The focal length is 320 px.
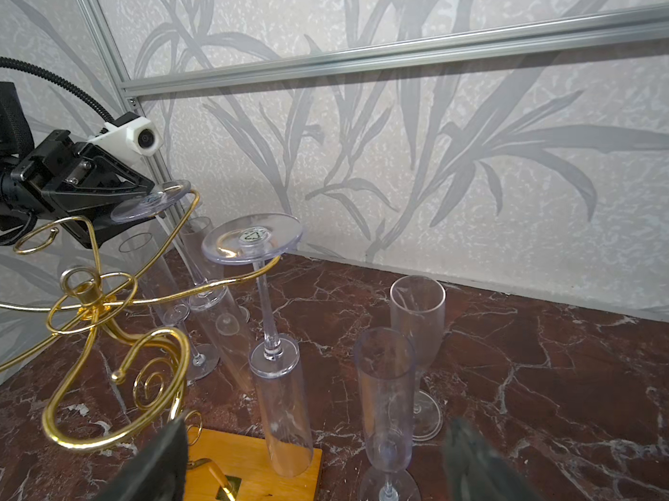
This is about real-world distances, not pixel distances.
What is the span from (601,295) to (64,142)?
0.80m

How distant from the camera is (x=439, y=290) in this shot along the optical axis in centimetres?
33.9

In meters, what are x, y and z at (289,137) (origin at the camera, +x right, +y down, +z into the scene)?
(-0.098, -0.223, 0.675)

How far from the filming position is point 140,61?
2.354 ft

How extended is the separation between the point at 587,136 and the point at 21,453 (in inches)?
37.57

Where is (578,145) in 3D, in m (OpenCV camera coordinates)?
(0.350, -0.142, 0.490)

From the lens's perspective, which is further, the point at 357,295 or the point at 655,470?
the point at 357,295

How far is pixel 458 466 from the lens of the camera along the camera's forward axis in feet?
0.28

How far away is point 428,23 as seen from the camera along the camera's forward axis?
18.85 inches

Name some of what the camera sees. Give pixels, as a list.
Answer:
- clear wine glass (151, 202)
- gold wire wine glass rack (89, 301)

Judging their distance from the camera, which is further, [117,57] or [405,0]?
[117,57]

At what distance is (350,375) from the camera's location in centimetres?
51.3

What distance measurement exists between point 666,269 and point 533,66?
1.182 feet

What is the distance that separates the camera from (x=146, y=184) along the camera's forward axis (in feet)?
0.97

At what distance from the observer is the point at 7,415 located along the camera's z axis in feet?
1.71

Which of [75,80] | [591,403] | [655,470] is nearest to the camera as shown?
[655,470]

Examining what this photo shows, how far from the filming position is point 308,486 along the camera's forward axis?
0.38m

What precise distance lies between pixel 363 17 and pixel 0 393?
89.8cm
